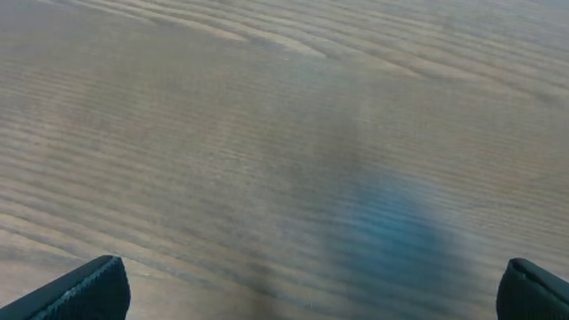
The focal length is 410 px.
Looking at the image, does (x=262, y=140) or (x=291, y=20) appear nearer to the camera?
(x=262, y=140)

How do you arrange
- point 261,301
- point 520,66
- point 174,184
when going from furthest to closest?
point 520,66
point 174,184
point 261,301

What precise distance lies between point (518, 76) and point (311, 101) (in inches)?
6.56

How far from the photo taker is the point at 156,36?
0.987ft

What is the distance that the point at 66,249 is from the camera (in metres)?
0.21

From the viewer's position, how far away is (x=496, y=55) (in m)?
0.31

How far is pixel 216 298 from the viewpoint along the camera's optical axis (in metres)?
0.20

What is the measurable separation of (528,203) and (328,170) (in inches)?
4.82

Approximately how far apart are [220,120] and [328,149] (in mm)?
71

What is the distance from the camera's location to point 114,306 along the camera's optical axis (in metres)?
0.10

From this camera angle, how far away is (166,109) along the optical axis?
10.34 inches

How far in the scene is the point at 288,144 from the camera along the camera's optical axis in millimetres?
252

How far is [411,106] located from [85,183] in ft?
0.68

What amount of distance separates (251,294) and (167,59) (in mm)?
174

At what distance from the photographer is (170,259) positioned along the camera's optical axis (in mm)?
210

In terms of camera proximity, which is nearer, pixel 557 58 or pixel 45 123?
pixel 45 123

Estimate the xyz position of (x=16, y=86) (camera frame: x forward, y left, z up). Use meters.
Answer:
(0.267, 0.171, 0.047)

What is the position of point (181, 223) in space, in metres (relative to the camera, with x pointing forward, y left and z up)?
(0.221, 0.054, -0.033)

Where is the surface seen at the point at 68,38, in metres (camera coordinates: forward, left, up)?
(0.295, 0.155, 0.088)

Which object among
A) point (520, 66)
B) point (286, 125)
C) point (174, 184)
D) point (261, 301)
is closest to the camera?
point (261, 301)

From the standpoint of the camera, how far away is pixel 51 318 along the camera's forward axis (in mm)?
74

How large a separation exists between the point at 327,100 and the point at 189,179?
0.345 ft

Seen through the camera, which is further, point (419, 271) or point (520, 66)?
point (520, 66)
